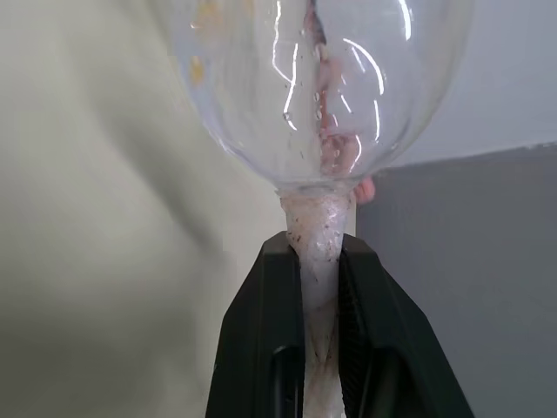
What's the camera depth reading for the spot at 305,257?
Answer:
7.8 cm
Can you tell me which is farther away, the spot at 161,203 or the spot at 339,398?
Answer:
The spot at 161,203
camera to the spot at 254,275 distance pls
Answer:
7.3 cm
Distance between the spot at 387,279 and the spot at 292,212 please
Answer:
2.5 cm
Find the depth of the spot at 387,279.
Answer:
7.1 cm
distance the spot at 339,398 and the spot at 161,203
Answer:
7.7 cm
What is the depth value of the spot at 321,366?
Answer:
8.0 cm
